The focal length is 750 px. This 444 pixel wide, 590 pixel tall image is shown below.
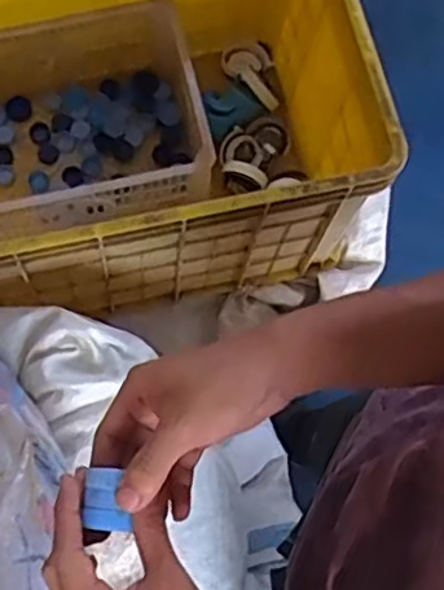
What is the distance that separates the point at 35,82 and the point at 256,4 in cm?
36.4

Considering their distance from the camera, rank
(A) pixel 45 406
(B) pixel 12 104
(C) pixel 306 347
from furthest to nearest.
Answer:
(B) pixel 12 104 → (A) pixel 45 406 → (C) pixel 306 347

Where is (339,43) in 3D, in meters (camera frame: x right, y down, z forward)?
(0.145, -0.317, 0.994)

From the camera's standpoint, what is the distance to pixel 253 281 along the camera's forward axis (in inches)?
44.53

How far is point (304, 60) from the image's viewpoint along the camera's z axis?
44.53 inches

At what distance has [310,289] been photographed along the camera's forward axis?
44.68 inches

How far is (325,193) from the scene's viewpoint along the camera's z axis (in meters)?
0.856

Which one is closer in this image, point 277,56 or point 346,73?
point 346,73

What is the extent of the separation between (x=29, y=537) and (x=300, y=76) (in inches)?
33.26

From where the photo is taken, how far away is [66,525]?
0.420 m

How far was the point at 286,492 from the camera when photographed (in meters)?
1.177

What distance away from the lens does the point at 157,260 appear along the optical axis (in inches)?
38.01

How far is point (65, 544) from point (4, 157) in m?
0.869

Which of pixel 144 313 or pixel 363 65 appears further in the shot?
pixel 144 313

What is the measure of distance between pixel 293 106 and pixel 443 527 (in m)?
0.923

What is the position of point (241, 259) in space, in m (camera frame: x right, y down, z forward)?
(0.024, -0.047, 1.040)

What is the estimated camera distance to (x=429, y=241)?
5.720 ft

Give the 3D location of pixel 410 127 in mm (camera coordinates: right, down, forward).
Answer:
(389, -346, 1643)

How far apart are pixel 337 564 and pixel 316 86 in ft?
2.599

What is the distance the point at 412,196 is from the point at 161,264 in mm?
880

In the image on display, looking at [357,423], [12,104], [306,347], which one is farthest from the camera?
[12,104]

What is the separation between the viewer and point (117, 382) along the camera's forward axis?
0.806m

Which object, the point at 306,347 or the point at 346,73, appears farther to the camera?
the point at 346,73
